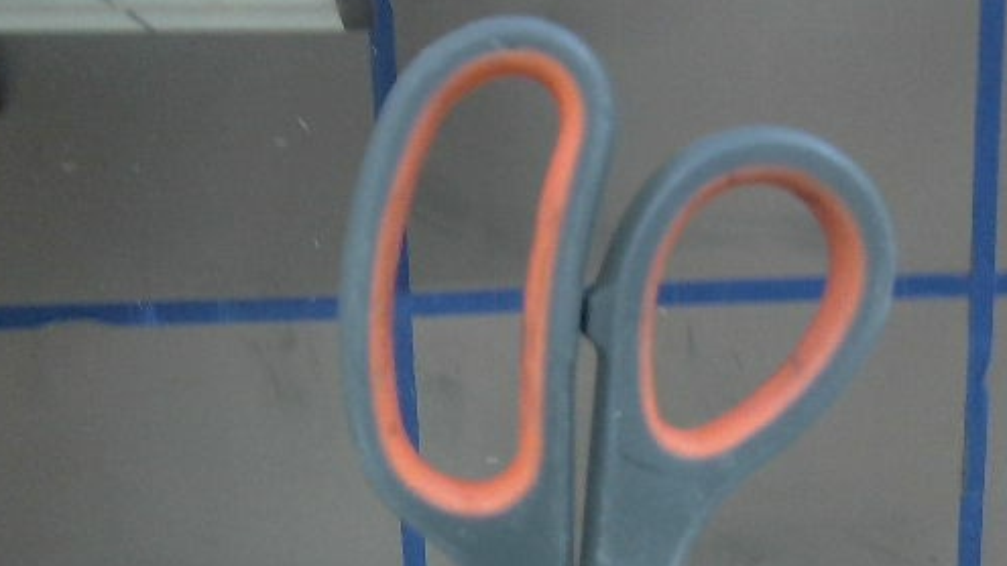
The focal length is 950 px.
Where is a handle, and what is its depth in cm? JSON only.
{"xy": [501, 526], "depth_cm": 13.9}
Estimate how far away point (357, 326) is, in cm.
14.1
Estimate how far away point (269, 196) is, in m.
0.381
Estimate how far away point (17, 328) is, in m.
0.392
